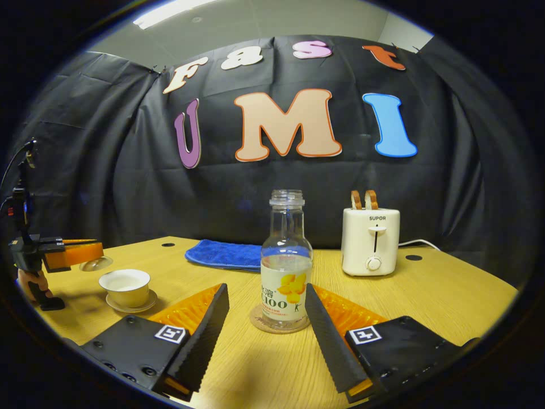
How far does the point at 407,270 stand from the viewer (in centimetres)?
32.3

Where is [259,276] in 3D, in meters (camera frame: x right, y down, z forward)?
(-0.030, 0.183, 0.376)

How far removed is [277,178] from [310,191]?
12.4cm

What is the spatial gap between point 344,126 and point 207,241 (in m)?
0.65

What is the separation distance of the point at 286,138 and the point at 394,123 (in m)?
0.42

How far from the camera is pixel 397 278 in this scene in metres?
0.30

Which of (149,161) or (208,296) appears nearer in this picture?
(208,296)

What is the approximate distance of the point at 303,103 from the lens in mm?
567

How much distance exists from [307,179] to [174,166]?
1.930ft

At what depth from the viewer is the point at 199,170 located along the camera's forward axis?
69.3 cm

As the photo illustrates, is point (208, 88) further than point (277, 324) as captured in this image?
Yes

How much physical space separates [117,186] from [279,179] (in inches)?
29.13

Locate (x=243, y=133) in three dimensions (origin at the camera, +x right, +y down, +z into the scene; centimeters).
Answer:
(-11.0, -30.8, 63.2)

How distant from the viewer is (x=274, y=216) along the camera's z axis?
19.3 cm

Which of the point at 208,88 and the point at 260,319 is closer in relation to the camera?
the point at 260,319

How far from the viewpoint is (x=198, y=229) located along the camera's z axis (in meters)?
0.72

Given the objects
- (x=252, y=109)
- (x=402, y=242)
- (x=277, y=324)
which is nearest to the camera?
(x=277, y=324)

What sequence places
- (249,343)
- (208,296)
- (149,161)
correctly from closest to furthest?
(208,296)
(249,343)
(149,161)

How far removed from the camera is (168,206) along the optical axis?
29.58 inches

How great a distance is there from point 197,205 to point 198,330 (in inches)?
27.68

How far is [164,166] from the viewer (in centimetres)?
72.8

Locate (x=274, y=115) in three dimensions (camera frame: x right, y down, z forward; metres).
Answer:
(0.008, -0.374, 0.596)

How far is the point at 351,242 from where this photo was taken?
13.87 inches
